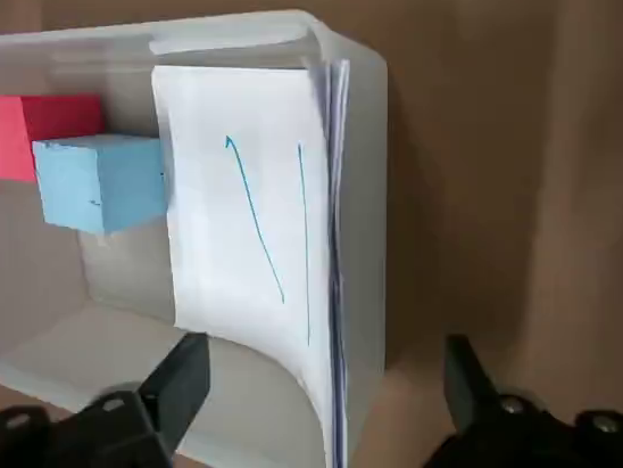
does the white plastic bin near column 362, row 207 fall within 10 centimetres of gripper tips
Write 1 for yes and 0 for no.
Answer: 1
